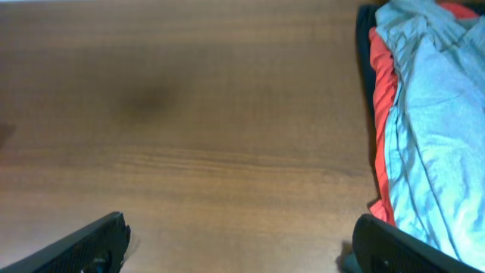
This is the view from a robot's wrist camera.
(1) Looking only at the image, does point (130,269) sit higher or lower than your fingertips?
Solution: In the image, point (130,269) appears lower than the fingertips.
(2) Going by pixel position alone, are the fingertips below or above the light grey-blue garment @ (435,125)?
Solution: In the shot, the fingertips are below the light grey-blue garment @ (435,125).
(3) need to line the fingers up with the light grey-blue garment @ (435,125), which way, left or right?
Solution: That's right.
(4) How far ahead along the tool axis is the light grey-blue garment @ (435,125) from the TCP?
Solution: The light grey-blue garment @ (435,125) is 27.2 cm ahead.
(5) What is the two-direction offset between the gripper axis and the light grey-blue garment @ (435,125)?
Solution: In the tool frame, pointing the fingers straight at the light grey-blue garment @ (435,125) calls for a shift of 29.3 cm to the right and 6.7 cm down.
